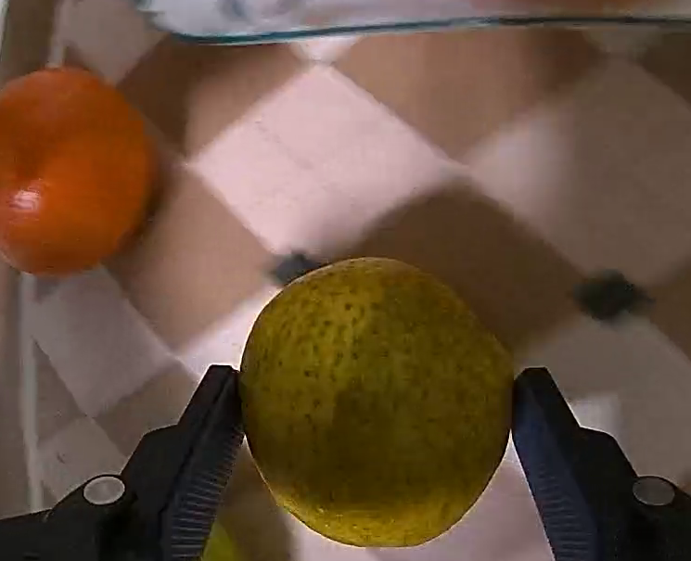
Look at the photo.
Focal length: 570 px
Is the spot at 31,16 in excess of 13 inches from the lens? True or false?
False
How much is the distance from the spot at 590,261 to the spot at 227,60? No need to be exact.
approx 5 inches
How far apart, point to point, are the spot at 548,166 and the spot at 41,133? No need to be exact.
About 5 inches apart.
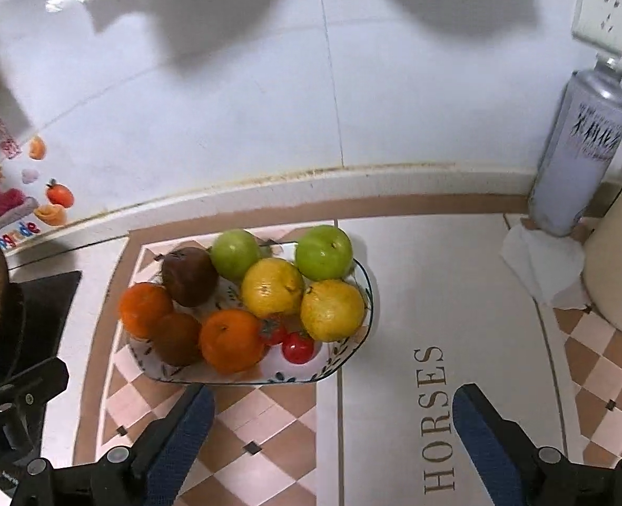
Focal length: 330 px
Is the spot at 485,311 in excess of 7 inches from the lens? True or false?
True
How much is the distance from the spot at 282,45 to the spot at 524,59? No need to be exact.
approx 10 inches
How far apart, point to point, are the spot at 351,386 and the spot at 290,87? No need to be exact.
About 12 inches apart.
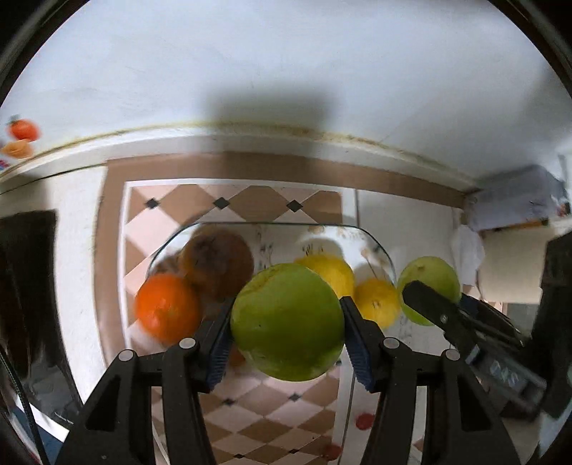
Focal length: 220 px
Is the spot at 419,274 in excess of 10 inches from the lens? True or false?
False
How much is the distance from the spot at 143,105 to the spot at 419,274? No need to be exact.
approx 11 inches
How far apart, point to point, are the spot at 385,96 and the spot at 425,293? No need to be exact.
About 7 inches apart.
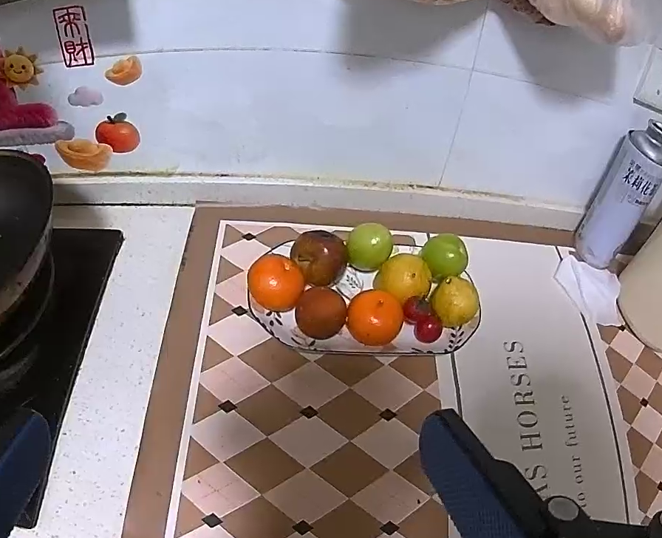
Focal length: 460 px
Is the spot at 158,410 in excess of 7.5 inches from the lens? True or false?
True
How much is the distance from the spot at 125,287 to the spot at 496,315? No need to be exact.
approx 19 inches
How far apart, point to point, are the spot at 158,410 and the spot at 446,162? No need to be exact.
About 19 inches apart.
